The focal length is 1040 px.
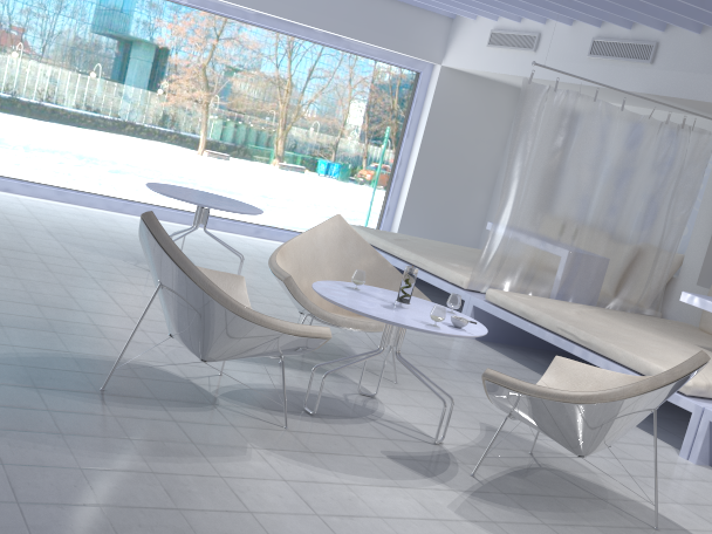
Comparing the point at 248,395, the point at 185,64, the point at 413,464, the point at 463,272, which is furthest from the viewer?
the point at 185,64

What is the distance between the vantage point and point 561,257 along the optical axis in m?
7.69

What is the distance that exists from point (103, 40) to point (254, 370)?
623 cm

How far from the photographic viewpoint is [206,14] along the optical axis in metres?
10.7

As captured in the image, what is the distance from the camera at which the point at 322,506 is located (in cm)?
358

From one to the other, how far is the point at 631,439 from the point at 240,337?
2.62m

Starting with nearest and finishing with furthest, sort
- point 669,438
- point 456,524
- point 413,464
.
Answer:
point 456,524 < point 413,464 < point 669,438

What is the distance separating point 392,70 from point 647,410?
26.9 ft

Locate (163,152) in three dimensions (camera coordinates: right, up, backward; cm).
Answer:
(-202, 120, -1085)

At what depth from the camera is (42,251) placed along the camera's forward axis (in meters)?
6.61

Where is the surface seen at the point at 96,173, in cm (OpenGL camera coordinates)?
(-266, 95, -1057)

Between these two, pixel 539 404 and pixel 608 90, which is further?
pixel 608 90

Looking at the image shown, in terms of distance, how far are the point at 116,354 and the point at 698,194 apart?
563 cm

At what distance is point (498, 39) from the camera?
9306 millimetres

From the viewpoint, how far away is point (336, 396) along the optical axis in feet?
16.4

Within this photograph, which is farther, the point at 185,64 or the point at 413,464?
the point at 185,64

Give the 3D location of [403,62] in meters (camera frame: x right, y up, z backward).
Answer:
(0.46, 1.97, -10.04)

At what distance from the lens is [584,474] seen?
4787 mm

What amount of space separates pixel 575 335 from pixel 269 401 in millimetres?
2492

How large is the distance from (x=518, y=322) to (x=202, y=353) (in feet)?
10.5

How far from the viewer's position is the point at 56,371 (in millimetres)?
4271

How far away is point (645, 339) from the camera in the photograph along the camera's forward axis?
672cm

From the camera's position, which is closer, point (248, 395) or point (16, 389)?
point (16, 389)
